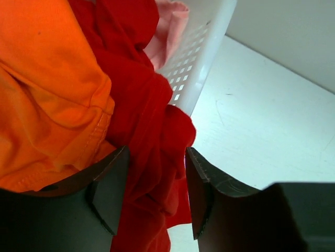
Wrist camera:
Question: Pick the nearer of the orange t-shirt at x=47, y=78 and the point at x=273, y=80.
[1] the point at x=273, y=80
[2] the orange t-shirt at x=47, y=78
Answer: 2

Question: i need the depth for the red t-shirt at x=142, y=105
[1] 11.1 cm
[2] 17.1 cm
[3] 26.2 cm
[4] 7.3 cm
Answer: 2

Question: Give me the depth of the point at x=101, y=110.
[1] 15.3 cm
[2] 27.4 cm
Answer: 1

